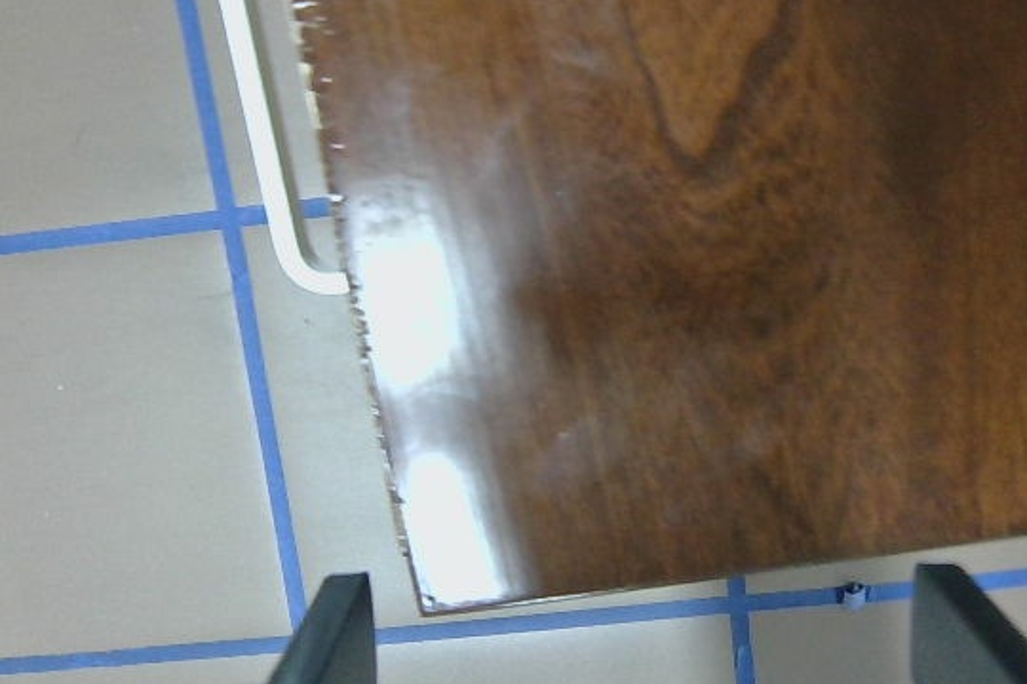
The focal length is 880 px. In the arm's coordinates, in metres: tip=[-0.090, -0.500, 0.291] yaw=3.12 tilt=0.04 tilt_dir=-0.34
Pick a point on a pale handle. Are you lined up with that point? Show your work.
Pale handle: at (242, 59)
Where the gripper would land: (625, 442)
Error right in the image ~ -0.124 m
Error up in the image ~ 0.115 m
Image right, in the arm's axes = (cos(yaw), sin(yaw)) = (cos(3.12), sin(3.12)) = (-1.000, 0.022)
Image up, in the arm's axes = (-sin(yaw), cos(yaw)) = (-0.022, -1.000)
Move = error right * image right + error up * image up = -0.124 * (-1.000, 0.022) + 0.115 * (-0.022, -1.000) = (0.121, -0.118) m
New position = tip + move = (-0.090, -0.500) + (0.121, -0.118) = (0.031, -0.618) m
Distance to move = sqrt(0.121**2 + (-0.118)**2) = 0.169 m
Lined up (within 0.02 m)? 0.169 >= 0.02, so no
